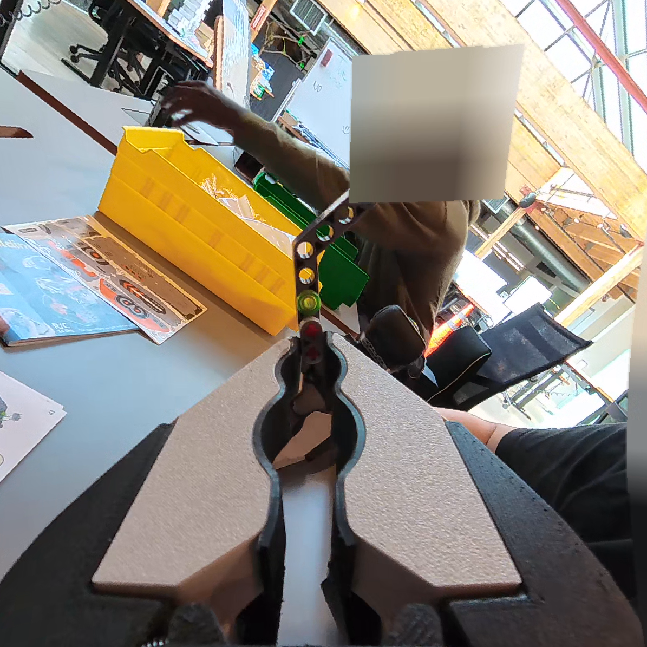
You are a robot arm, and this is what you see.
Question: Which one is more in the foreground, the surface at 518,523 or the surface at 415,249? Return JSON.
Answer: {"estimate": "surface at 518,523"}

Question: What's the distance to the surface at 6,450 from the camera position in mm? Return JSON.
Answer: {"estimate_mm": 231}

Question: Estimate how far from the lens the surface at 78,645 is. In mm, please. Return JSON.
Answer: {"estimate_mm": 52}

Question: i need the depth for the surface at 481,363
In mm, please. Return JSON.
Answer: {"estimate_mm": 1221}

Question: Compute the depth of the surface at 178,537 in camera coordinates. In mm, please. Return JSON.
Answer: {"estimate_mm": 67}

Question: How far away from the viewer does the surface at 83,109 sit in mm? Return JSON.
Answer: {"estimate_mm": 833}

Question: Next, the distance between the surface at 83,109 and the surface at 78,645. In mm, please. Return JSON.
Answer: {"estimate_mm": 972}

